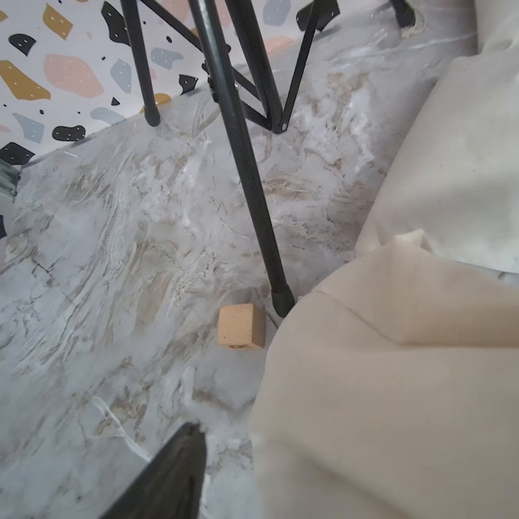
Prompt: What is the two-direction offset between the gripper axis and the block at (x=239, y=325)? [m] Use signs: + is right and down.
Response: -0.041, 0.052

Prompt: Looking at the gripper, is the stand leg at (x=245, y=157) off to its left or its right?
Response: left

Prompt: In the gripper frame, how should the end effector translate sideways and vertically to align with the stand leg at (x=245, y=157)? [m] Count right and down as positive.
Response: -0.028, -0.066

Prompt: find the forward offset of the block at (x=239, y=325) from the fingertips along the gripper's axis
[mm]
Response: 123

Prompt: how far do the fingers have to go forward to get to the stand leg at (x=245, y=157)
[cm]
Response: 11.9

